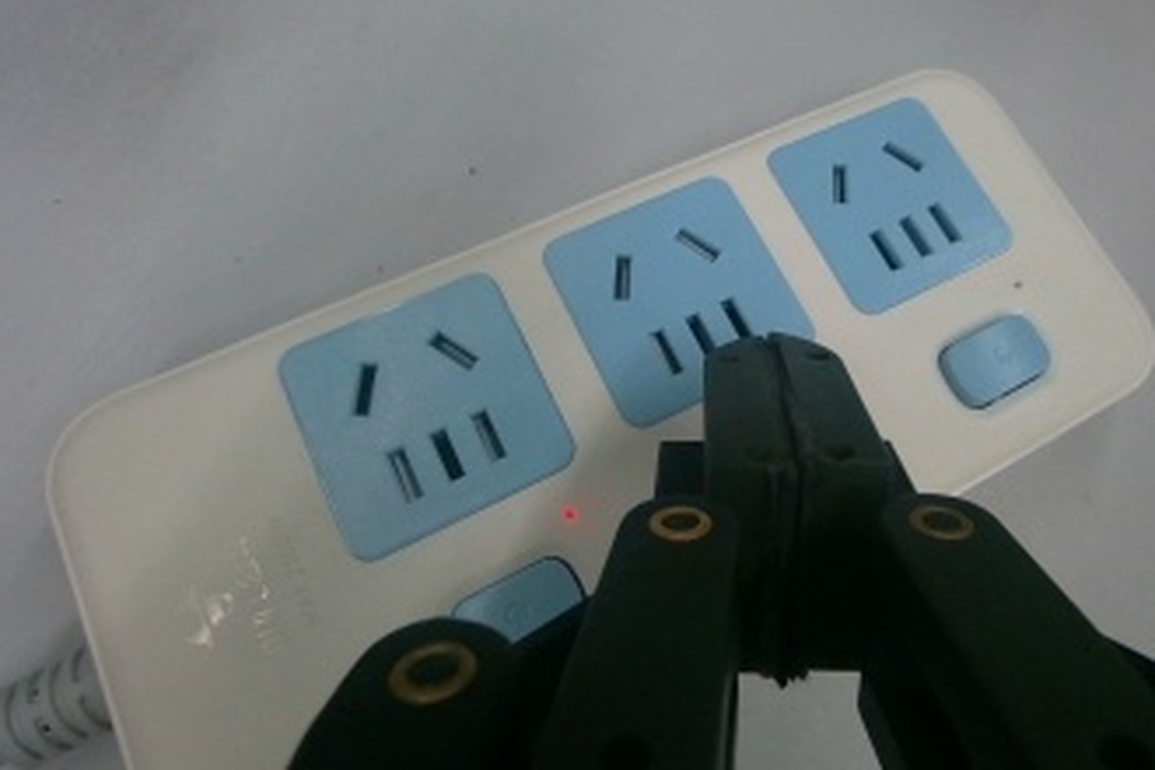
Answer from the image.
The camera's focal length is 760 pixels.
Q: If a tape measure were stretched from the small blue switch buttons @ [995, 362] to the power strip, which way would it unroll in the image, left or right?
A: left
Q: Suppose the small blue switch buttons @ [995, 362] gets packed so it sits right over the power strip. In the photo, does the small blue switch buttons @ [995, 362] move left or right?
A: left
